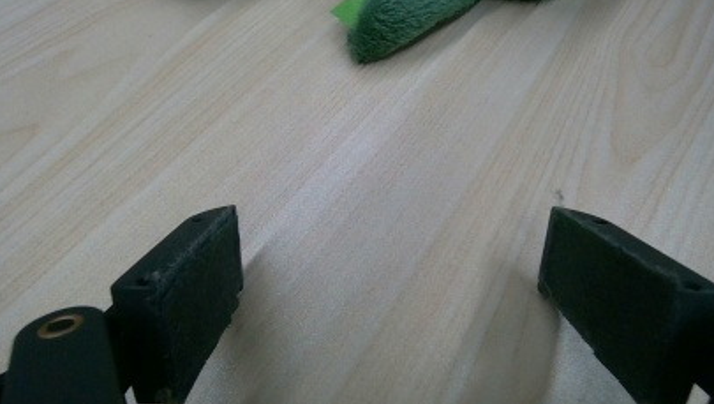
> Looking at this photo, is point (468, 321) farther from the camera than point (323, 66)? True or false?
False
> Point (573, 52): more than 3 inches from the lens or not? True or false?
True
> Check: point (117, 13) nearer than 5 inches to camera? True or false?
False
> Where along the depth axis is point (53, 214), counting from the camera?
Approx. 4.4 inches
> How far does the camera sit from point (208, 261)?
Approx. 2.8 inches
> What depth would a depth sensor at the camera report for point (542, 327)?
Approx. 3.9 inches
> Please estimate how far point (53, 214) lies from point (468, 321).
Approx. 4.8 inches
